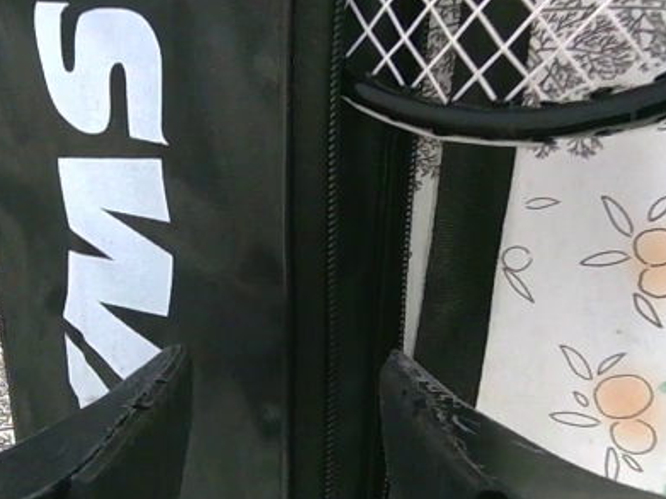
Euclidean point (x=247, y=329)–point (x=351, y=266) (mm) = 32
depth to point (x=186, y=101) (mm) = 177
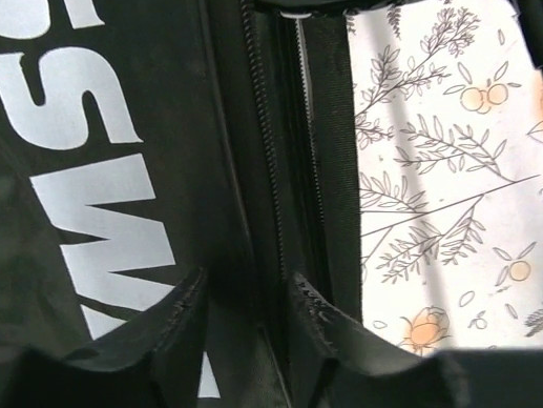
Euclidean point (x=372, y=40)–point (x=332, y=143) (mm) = 46
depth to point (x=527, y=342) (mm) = 186
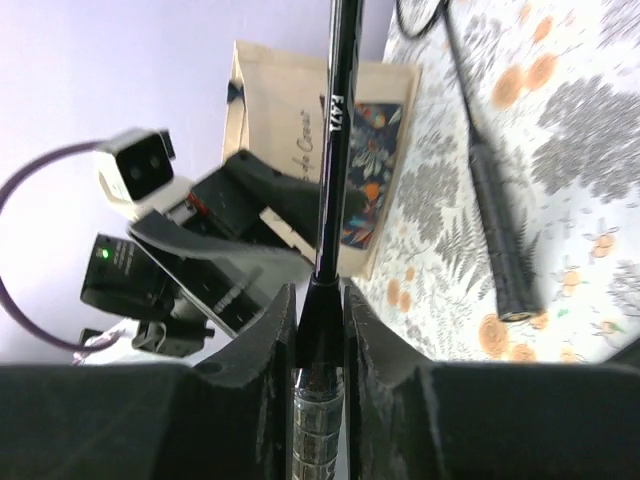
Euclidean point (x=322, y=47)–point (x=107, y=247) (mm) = 578
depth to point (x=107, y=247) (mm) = 308
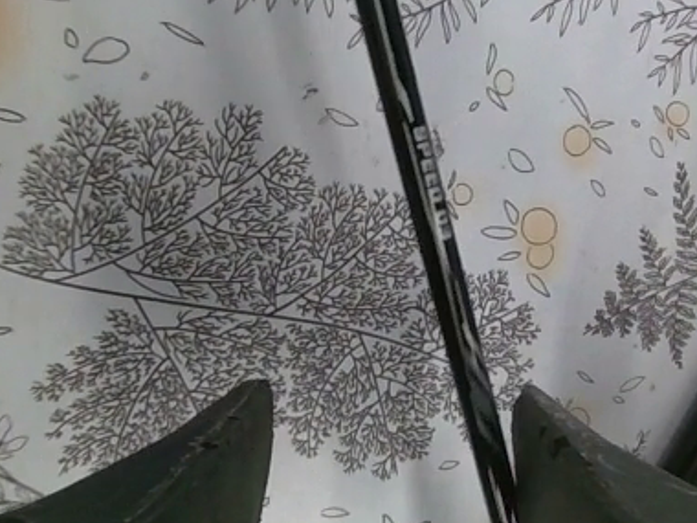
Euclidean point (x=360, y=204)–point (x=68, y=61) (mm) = 66
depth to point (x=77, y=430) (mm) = 154
